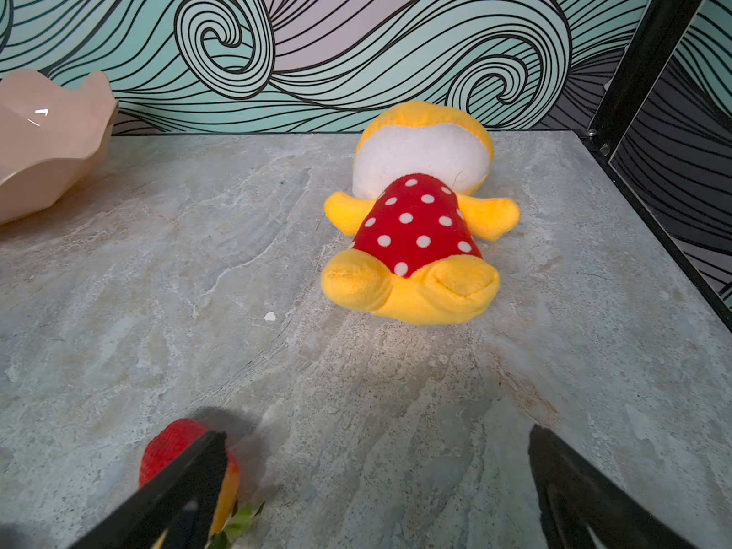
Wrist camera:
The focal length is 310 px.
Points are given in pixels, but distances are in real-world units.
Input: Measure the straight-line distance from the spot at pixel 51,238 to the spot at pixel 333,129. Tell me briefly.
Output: About 31.7 cm apart.
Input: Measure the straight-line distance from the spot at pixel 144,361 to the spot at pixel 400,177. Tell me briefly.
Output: About 20.7 cm apart.
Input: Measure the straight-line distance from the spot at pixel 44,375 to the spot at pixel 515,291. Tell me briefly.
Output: About 32.0 cm apart.
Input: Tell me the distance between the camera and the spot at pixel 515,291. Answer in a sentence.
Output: I'd estimate 22.7 cm.
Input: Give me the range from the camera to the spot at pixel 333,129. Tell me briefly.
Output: Depth: 42.5 cm.
